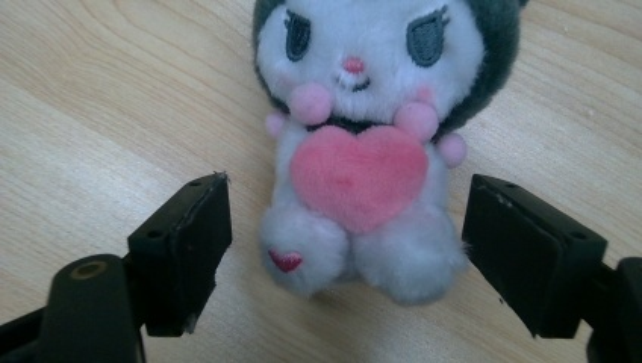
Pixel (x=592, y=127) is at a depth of 125 mm.
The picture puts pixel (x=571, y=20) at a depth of 125 mm.
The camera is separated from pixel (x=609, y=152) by 125 mm.
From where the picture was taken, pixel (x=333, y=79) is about 70 mm away.
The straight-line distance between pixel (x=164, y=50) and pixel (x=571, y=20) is 154 mm.
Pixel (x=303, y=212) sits 66 mm from the camera.
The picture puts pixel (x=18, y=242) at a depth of 119 mm.
